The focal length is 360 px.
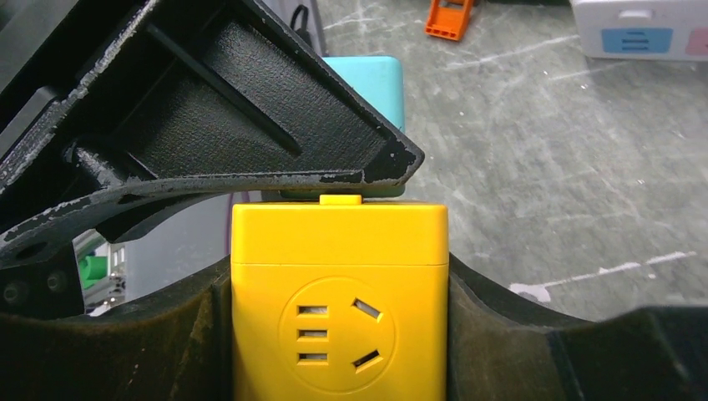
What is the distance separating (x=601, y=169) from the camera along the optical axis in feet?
0.795

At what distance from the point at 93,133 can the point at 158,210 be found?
0.047 m

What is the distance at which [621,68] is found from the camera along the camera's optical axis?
0.243 metres

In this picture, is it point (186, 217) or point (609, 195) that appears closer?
point (609, 195)

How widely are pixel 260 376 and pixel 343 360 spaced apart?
2.2 centimetres

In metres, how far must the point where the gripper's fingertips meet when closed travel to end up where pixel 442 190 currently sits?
0.178

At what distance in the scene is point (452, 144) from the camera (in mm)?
308

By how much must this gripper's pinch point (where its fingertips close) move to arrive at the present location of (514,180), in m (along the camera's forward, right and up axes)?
(0.126, 0.123, 0.032)

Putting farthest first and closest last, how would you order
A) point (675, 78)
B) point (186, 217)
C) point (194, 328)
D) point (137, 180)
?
point (186, 217)
point (675, 78)
point (137, 180)
point (194, 328)

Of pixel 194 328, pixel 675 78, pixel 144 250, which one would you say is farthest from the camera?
pixel 144 250

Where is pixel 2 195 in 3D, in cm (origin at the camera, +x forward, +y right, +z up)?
(8.9, -8.8, 0.1)

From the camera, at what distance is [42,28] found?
8.9 cm

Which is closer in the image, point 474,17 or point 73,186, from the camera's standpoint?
point 73,186

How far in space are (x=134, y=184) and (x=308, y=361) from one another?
0.065 metres

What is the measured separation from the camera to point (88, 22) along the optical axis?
93 millimetres

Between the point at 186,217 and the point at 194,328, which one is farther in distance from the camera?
the point at 186,217

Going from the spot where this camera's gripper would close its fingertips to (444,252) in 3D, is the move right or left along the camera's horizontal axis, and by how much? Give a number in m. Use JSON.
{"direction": "right", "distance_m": 0.028}

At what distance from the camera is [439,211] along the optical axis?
0.310ft

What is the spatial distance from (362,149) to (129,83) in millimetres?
65

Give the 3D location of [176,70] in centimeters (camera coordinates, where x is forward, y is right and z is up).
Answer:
(10.1, -5.2, 3.6)

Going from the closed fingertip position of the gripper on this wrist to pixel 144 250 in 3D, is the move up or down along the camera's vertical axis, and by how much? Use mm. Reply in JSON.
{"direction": "down", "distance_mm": 67}

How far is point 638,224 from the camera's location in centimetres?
22.7

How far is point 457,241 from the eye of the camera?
294 millimetres

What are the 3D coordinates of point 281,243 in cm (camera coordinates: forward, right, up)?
(9.4, -2.0, -1.2)

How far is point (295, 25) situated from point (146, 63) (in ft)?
1.240

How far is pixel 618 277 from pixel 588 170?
0.073 metres

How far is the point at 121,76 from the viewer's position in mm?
93
